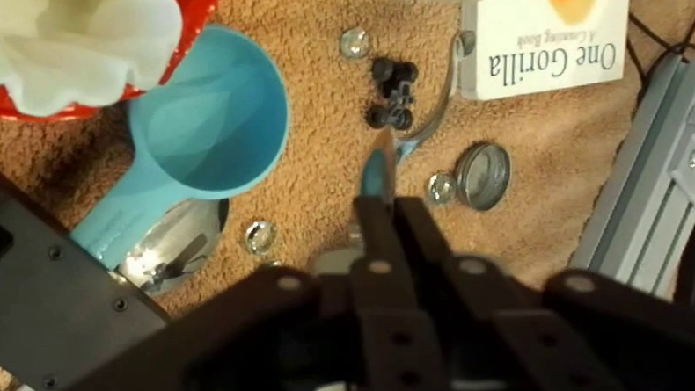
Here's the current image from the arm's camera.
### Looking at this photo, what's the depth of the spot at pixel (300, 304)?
11.6 cm

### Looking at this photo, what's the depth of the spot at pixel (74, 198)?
25.9 cm

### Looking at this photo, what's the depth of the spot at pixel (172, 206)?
25.1 cm

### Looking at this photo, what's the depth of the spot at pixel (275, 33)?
30.8 cm

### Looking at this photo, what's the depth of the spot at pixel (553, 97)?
46.0 cm

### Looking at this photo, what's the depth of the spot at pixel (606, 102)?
50.4 cm

